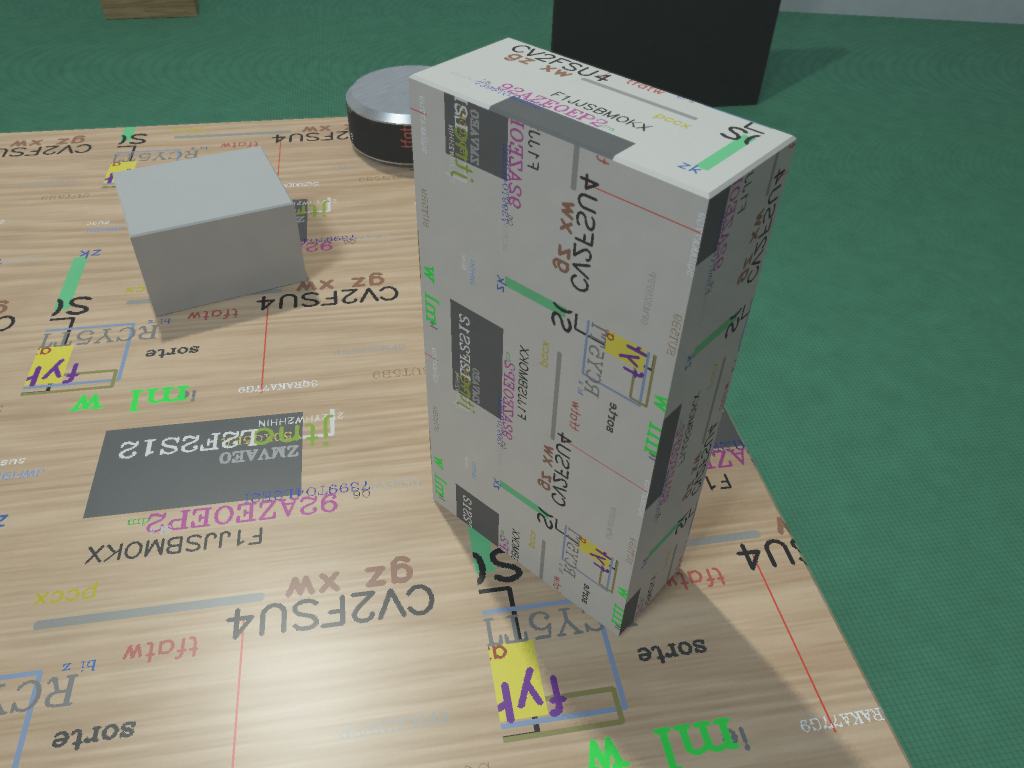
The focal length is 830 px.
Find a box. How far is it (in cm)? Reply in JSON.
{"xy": [582, 307], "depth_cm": 21.2}
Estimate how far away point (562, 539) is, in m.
0.274
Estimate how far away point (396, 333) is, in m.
0.400
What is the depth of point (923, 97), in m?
2.816
